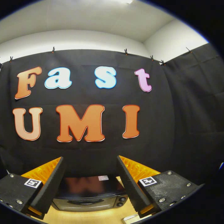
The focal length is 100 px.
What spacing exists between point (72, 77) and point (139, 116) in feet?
2.126

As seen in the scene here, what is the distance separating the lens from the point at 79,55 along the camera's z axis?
78.8 centimetres

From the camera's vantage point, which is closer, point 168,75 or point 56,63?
point 56,63

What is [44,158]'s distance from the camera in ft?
1.845

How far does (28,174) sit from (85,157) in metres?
0.664

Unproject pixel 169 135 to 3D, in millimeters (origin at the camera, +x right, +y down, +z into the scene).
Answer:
(611, 262, 919)

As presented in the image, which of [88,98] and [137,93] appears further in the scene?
[137,93]

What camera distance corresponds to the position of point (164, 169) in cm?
85.4

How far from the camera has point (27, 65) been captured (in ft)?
2.025

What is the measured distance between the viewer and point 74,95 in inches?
27.20

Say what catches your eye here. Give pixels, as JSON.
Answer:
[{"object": "toaster oven", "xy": [90, 197]}, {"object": "light wooden table", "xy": [89, 216]}]

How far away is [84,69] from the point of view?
2.509 ft

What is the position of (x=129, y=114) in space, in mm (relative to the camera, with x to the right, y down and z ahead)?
(137, 23, 798)

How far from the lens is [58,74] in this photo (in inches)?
27.24

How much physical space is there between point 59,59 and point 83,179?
1.057 m

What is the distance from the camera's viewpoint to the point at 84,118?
0.672 metres

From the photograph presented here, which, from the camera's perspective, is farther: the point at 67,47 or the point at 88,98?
the point at 67,47

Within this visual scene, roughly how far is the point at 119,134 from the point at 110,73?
1.888 feet
